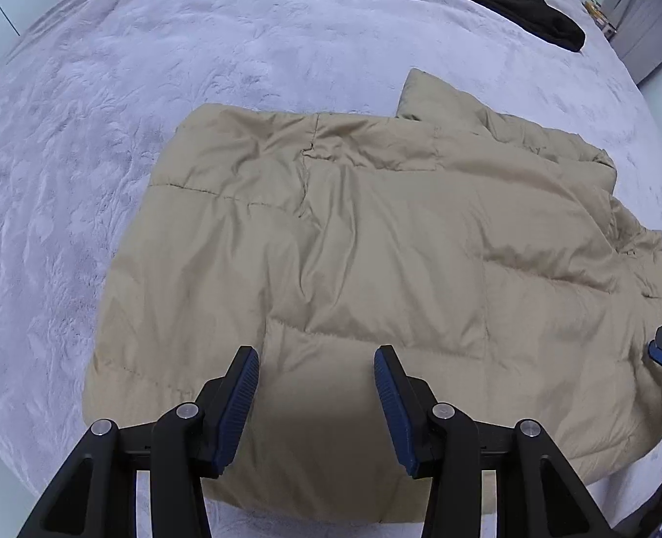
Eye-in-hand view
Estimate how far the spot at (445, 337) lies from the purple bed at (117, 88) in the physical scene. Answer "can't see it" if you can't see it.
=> Around 15.6in
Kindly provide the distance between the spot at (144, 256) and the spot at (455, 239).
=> Around 6.8in
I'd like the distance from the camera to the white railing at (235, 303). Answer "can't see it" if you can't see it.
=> can't see it
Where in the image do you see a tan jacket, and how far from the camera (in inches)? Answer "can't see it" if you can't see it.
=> (376, 275), 5.9in
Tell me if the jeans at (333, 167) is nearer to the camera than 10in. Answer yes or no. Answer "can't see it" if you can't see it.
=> can't see it
